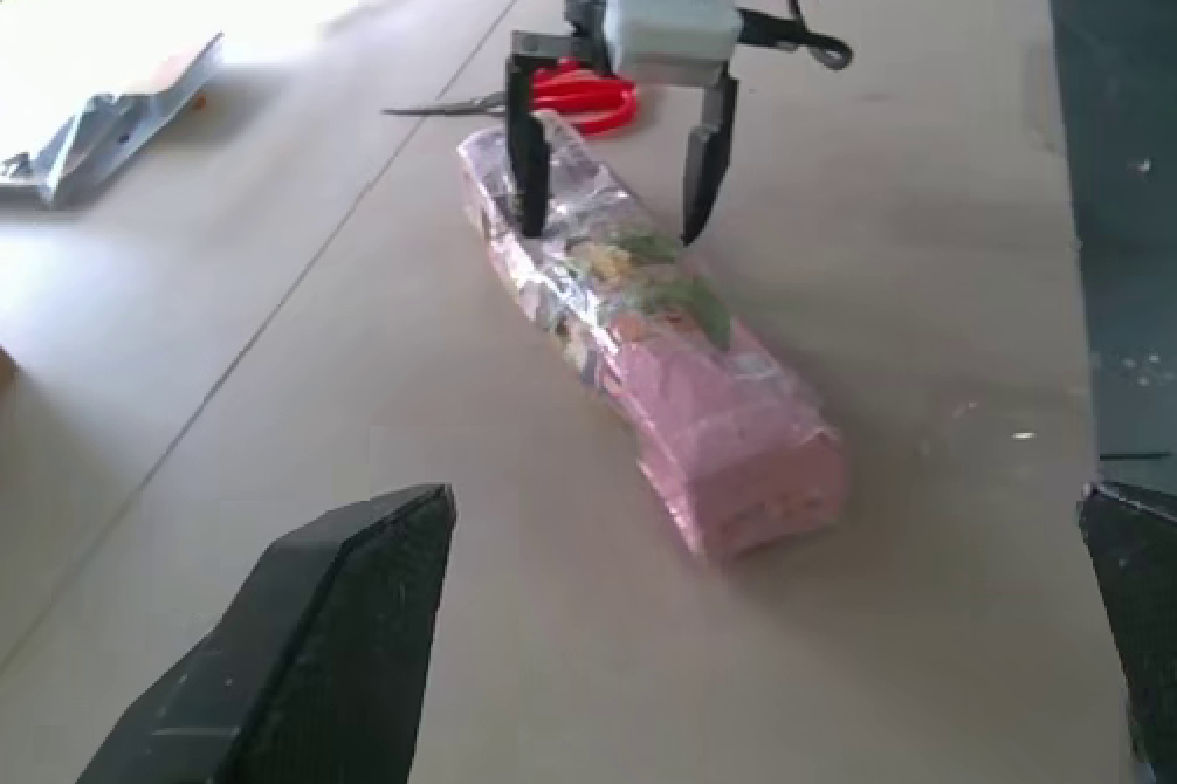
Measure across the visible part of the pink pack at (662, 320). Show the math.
Physical size ≈ 5.9 cm
Endpoints: (582, 377), (709, 288)
Size in pixels = √((709 − 582)² + (377 − 288)²) = 155 px
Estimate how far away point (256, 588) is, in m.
0.07
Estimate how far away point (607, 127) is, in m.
0.54
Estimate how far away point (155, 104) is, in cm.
56.0
